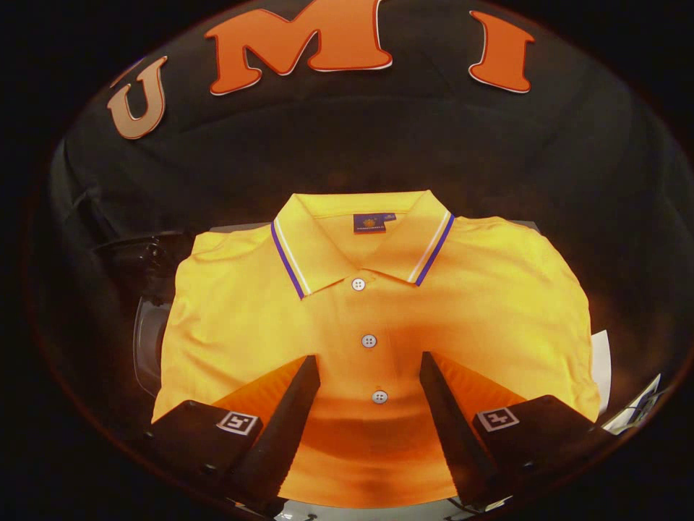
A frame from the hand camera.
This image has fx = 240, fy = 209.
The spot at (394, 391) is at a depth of 13.5 centimetres.
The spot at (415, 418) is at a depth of 11.7 centimetres.
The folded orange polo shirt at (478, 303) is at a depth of 16.8 centimetres.
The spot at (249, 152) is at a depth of 46.9 centimetres.
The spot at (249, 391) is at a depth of 9.8 centimetres.
